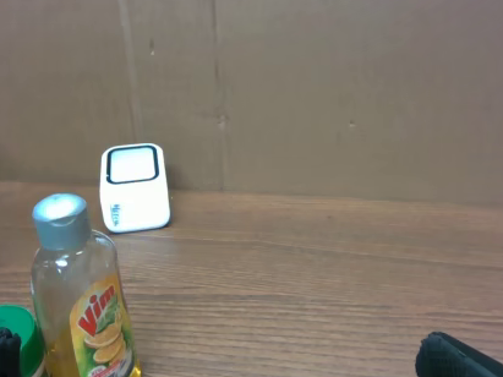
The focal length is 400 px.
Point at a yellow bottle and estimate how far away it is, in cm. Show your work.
Location: (81, 312)
Edges: (37, 315), (123, 297)
Apparent size = sqrt((123 - 37)**2 + (315 - 297)**2) = 88 px
Physical size ~ 5.5 cm
Depth = focal length * physical size / apparent size = 400 * 5.5 / 88 = 25.0 cm
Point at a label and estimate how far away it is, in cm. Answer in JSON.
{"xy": [100, 327], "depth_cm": 26.1}
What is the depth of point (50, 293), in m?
0.245
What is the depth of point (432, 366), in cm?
8.9
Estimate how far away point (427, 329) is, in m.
0.353
